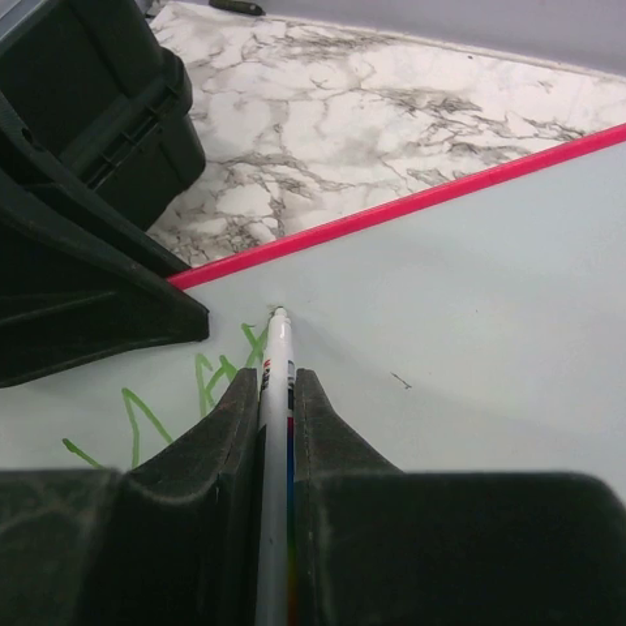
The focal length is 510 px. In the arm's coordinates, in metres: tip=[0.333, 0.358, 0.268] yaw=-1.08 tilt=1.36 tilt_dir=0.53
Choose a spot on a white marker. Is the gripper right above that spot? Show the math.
White marker: at (279, 371)
Where the gripper would land: (281, 383)
Offset right in the image ≈ 0.001 m
Offset up in the image ≈ 0.003 m
Image right, in the arm's axes = (cos(yaw), sin(yaw)) = (cos(-1.08), sin(-1.08)) = (0.471, -0.882)
Image up, in the arm's axes = (-sin(yaw), cos(yaw)) = (0.882, 0.471)
Move = offset right · image right + offset up · image up = 0.001 · (0.471, -0.882) + 0.003 · (0.882, 0.471) = (0.003, 0.001) m
Goal = tip + move = (0.333, 0.358) + (0.003, 0.001) = (0.336, 0.359) m
Distance to move = √(0.003² + 0.001²) = 0.003 m
Lined up (within 0.02 m)? 0.003 < 0.02, so yes
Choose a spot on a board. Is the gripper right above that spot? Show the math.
Board: at (517, 325)
Where the gripper would land: (281, 383)
Offset right in the image ≈ 0.082 m
Offset up in the image ≈ 0.037 m
Image right, in the arm's axes = (cos(yaw), sin(yaw)) = (cos(-1.08), sin(-1.08)) = (0.471, -0.882)
Image up, in the arm's axes = (-sin(yaw), cos(yaw)) = (0.882, 0.471)
Move = offset right · image right + offset up · image up = 0.082 · (0.471, -0.882) + 0.037 · (0.882, 0.471) = (0.071, -0.055) m
Goal = tip + move = (0.333, 0.358) + (0.071, -0.055) = (0.404, 0.303) m
Distance to move = √(0.071² + (-0.055)²) = 0.090 m
Lined up (within 0.02 m)? 0.090 ≥ 0.02, so no
